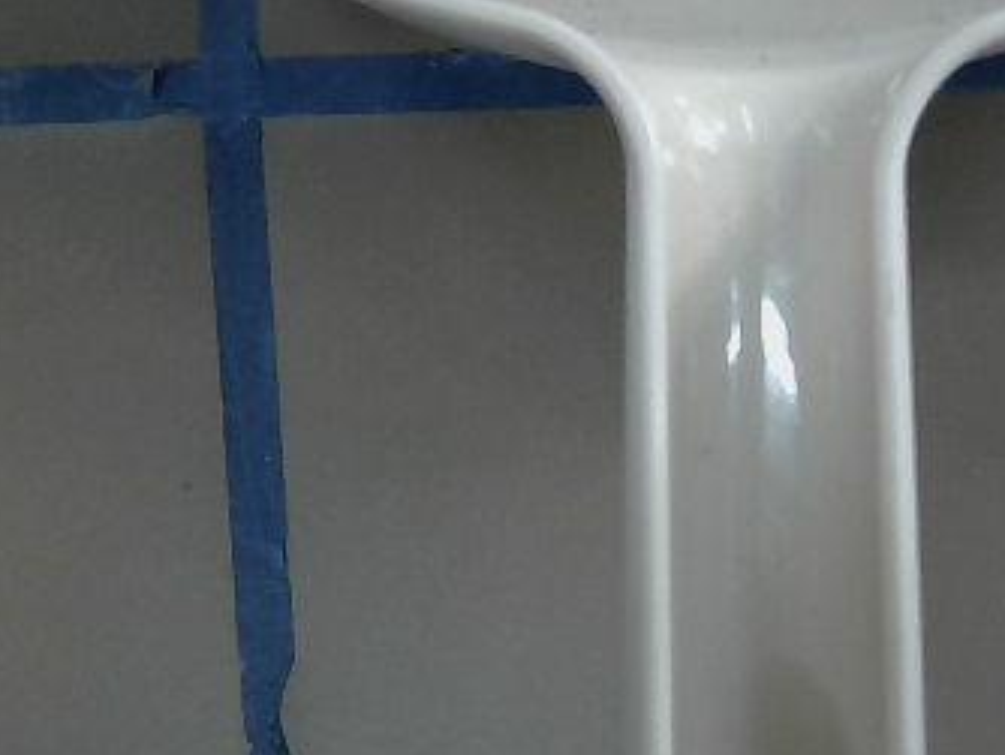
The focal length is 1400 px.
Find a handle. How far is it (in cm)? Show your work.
Position in the image: (774, 488)
Edge pixels: (630, 587), (916, 582)
Span in pixels = √((916 - 630)² + (587 - 582)²) = 286 px
Physical span ≈ 3.0 cm
Depth = focal length × physical span / span in pixels = 1400 × 3.0 / 286 = 14.7 cm
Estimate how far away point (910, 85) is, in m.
0.151
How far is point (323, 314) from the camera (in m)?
0.243
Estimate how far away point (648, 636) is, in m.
0.144
